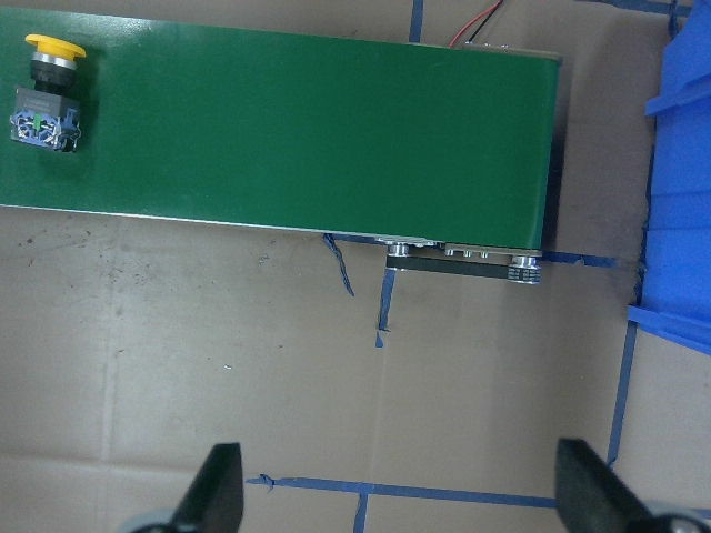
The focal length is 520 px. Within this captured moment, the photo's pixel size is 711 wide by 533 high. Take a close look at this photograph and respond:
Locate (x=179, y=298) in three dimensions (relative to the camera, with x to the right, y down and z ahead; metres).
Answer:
(-0.165, 0.029, 0.477)

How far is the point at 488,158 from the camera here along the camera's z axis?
1.338ft

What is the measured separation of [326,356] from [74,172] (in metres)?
0.26

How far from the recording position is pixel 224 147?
40.2cm

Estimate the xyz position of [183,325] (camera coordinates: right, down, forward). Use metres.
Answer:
(-0.161, 0.055, 0.479)

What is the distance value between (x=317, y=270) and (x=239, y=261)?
0.07m

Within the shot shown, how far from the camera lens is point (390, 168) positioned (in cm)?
40.6

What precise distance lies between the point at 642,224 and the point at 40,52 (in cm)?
52.8

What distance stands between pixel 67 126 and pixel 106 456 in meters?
0.30

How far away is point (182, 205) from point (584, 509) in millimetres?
352

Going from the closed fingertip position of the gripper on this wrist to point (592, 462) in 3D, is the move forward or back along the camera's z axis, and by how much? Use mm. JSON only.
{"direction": "back", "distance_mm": 32}

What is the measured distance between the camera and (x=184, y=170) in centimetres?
40.2

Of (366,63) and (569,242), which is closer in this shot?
(366,63)

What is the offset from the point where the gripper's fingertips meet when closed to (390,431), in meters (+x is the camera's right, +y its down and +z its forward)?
(0.019, 0.099, 0.331)

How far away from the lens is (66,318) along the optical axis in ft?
1.56

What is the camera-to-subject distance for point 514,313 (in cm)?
48.8

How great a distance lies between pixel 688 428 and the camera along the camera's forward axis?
0.50m

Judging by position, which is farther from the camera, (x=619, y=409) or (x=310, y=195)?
(x=619, y=409)

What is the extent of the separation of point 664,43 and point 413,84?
259 mm

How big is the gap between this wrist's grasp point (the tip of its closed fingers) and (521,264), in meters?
0.29

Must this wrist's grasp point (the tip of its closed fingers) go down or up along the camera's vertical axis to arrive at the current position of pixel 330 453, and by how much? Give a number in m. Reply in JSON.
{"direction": "down", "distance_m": 0.120}

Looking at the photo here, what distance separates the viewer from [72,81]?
39.7cm

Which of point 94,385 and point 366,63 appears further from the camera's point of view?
point 94,385

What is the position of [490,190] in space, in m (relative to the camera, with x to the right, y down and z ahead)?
(0.105, -0.060, 0.409)

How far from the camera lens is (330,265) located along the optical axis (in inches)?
18.87
